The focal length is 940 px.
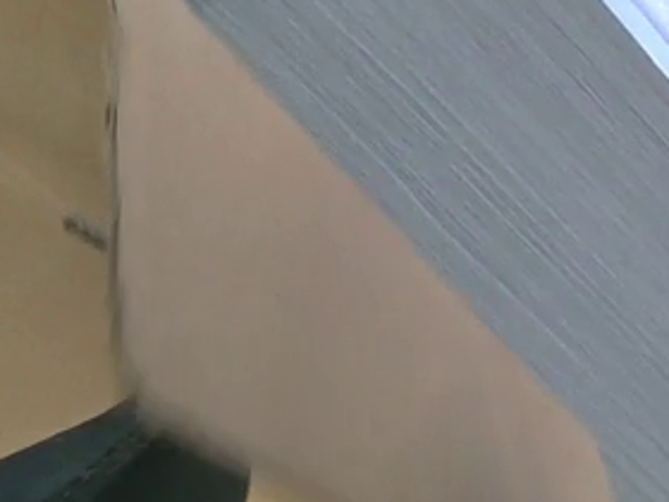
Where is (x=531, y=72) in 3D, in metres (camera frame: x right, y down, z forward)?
(0.121, -0.110, 0.565)

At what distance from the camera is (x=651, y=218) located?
22.79 inches

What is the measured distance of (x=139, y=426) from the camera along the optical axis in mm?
110

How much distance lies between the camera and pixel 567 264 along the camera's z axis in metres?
0.552

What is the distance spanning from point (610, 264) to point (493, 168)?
97mm

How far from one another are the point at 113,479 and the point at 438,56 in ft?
1.560

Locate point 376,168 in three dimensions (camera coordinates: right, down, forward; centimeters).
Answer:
(2.4, -4.5, 52.0)

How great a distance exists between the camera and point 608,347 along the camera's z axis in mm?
553

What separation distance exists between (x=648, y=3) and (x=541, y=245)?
0.192m

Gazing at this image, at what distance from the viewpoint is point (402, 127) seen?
53.0 centimetres

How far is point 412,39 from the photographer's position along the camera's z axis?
541 millimetres

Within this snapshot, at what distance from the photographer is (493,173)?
0.544m

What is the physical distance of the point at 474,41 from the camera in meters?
0.554

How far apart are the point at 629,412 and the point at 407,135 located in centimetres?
21.5

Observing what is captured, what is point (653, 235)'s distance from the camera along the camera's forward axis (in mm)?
578

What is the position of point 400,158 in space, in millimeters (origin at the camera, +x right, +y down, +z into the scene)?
(38, -52, 526)
